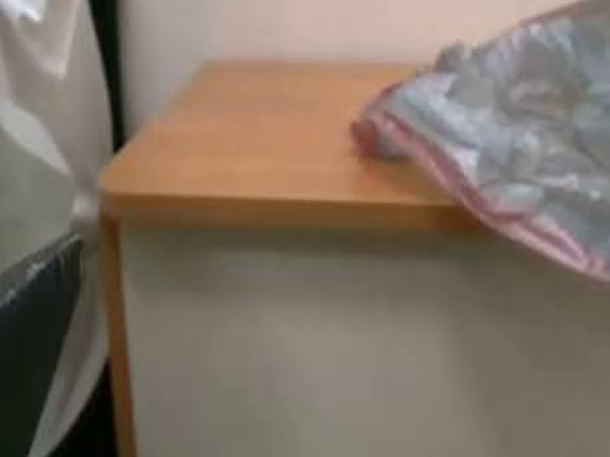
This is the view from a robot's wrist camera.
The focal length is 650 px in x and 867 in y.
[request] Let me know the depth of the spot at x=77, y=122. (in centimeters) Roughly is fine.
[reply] 52
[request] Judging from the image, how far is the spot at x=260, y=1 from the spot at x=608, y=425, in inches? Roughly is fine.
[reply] 18
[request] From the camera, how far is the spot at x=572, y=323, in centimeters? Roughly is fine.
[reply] 37
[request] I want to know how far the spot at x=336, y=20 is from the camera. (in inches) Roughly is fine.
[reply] 26
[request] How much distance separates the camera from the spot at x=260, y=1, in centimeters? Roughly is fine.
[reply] 67
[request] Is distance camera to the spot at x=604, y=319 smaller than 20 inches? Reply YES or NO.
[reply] YES.
